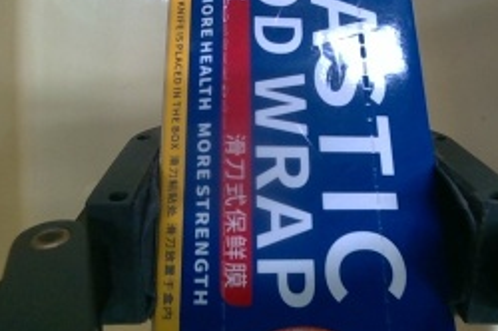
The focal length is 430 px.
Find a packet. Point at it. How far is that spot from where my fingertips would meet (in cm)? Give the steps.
Where the fingertips would meet: pixel (280, 158), depth ≈ 11.4 cm
Packet: pixel (303, 266), depth ≈ 7.9 cm
Ahead = object depth - fingertip depth = 7.9 - 11.4 = -3.5 cm
Right of the fingertips ≈ 0.1 cm
Down from the fingertips ≈ 1.7 cm
Straight-line distance = √(ahead² + right² + down²) = √((-3.5)² + 0.1² + 1.7²) = 3.9 cm
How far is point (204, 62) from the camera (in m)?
0.089
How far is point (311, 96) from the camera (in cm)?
8.8
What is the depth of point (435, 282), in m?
0.080
